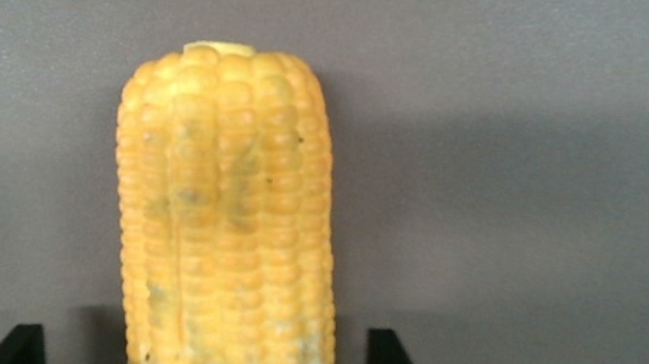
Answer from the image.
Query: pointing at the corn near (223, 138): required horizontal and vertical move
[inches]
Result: 0.2 inches right, 2.6 inches up.
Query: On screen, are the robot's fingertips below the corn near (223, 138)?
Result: Yes.
